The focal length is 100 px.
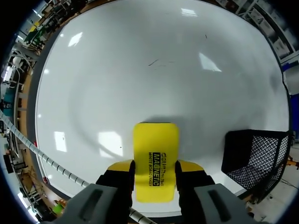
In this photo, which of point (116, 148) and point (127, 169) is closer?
point (127, 169)

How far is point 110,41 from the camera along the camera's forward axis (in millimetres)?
153

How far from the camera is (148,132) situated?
0.351ft

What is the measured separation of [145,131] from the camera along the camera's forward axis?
4.22 inches

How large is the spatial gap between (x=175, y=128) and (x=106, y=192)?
89 millimetres

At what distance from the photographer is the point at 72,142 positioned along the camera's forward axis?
142mm

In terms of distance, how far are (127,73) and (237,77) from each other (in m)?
0.19

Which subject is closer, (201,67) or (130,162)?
(130,162)

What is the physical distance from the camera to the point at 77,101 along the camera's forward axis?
14.7 cm

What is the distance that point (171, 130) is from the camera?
0.11m

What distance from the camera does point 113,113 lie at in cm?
14.0

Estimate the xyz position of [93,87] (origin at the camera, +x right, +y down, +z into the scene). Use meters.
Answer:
(-0.089, -0.039, 0.146)

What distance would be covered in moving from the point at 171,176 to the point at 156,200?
4.1 cm

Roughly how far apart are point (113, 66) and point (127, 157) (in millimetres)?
142

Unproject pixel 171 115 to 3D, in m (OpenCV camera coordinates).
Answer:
(0.028, 0.004, 0.135)

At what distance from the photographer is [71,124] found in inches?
5.70

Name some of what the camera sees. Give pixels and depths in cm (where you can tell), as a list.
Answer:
- black mesh basket (255, 160)
- yellow whiteboard eraser (156, 140): 10.5 cm

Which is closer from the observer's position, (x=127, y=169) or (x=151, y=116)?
(x=127, y=169)
